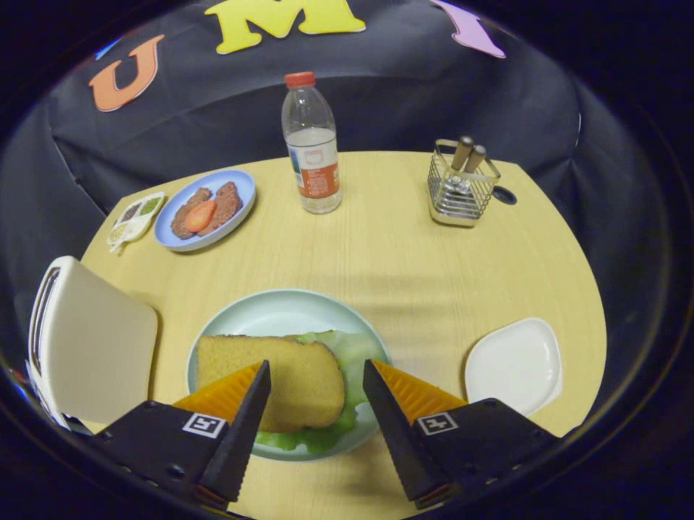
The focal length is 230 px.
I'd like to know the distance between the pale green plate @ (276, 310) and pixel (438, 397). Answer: Around 7.5 in.
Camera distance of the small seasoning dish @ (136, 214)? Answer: Around 14.0 in.
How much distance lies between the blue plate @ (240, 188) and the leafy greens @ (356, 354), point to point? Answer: Around 14.5 in.
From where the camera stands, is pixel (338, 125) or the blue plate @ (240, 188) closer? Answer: The blue plate @ (240, 188).
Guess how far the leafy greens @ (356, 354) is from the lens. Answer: Around 7.7 in.
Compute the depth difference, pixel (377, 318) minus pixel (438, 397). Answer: Around 6.1 in.
